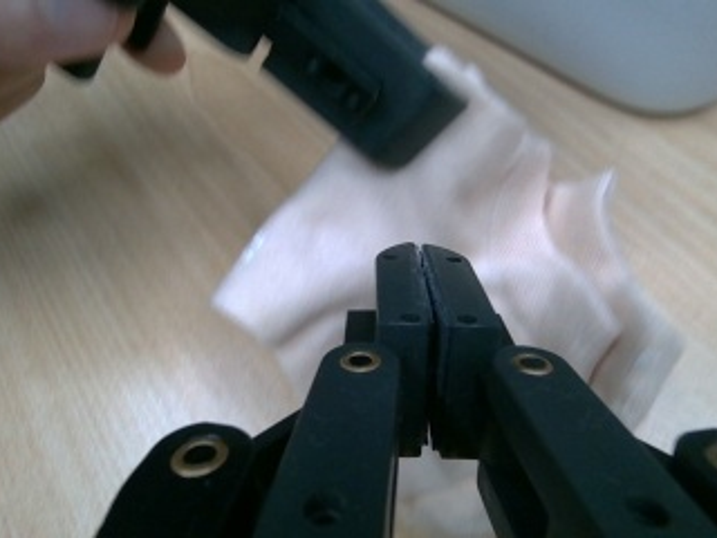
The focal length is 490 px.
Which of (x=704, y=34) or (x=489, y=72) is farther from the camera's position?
(x=489, y=72)

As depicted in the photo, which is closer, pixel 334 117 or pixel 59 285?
pixel 334 117

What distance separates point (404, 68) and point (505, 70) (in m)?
0.103

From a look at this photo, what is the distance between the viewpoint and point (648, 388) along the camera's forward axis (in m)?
0.102

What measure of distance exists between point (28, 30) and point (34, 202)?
10.7cm

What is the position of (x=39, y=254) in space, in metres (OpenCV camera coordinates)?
(-0.106, -0.005, 0.165)

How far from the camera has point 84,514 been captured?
0.123 m

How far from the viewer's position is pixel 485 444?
7.3 centimetres

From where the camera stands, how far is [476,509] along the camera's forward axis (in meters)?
0.101

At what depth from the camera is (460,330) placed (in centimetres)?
7.1

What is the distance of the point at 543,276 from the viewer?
0.102m

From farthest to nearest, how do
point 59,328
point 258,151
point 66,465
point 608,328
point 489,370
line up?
point 258,151 > point 59,328 > point 66,465 > point 608,328 > point 489,370

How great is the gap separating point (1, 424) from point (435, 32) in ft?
0.658

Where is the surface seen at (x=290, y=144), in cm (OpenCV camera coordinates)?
(-2.4, -4.5, 17.7)

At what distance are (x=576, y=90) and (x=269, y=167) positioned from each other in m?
0.114

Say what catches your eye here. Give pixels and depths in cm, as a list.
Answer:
- sock (532, 225): 10.7 cm

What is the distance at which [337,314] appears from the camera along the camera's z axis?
0.099m

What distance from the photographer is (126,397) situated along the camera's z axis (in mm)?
136
